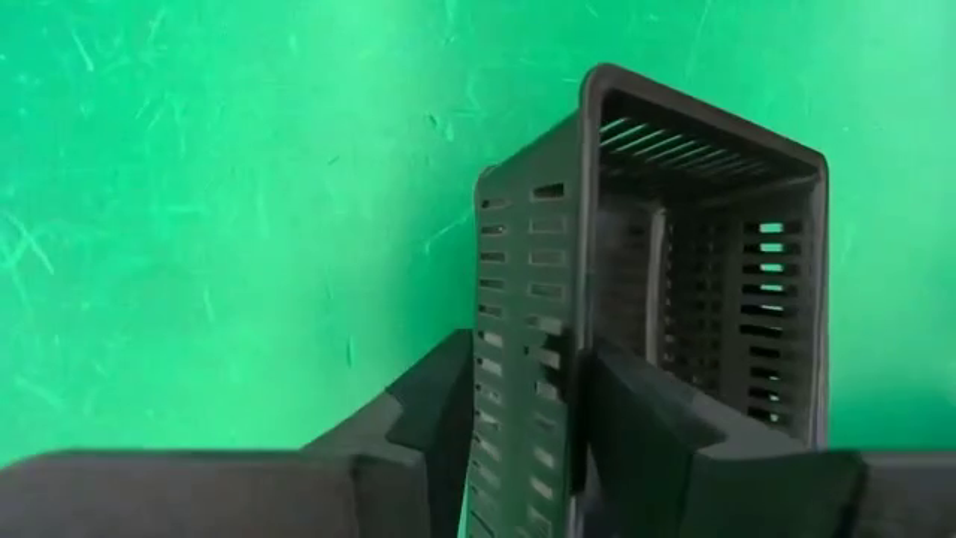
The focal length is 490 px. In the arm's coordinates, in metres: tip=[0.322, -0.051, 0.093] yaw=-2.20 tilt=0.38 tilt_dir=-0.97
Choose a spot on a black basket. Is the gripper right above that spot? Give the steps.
Black basket: pixel (656, 284)
Spot straight below the gripper: (526, 357)
Error right in the image ≈ 0.079 m
Error up in the image ≈ 0.014 m
Image right, in the arm's axes = (cos(yaw), sin(yaw)) = (cos(-2.20), sin(-2.20)) = (-0.589, -0.808)
Image up, in the arm's axes = (-sin(yaw), cos(yaw)) = (0.808, -0.589)
Move = error right * image right + error up * image up = 0.079 * (-0.589, -0.808) + 0.014 * (0.808, -0.589) = (-0.035, -0.072) m
New position = tip + move = (0.322, -0.051) + (-0.035, -0.072) = (0.287, -0.123) m
Length of the move = sqrt((-0.035)^2 + (-0.072)^2) = 0.080 m
Lined up (within 0.02 m)? 0.080 >= 0.02, so no
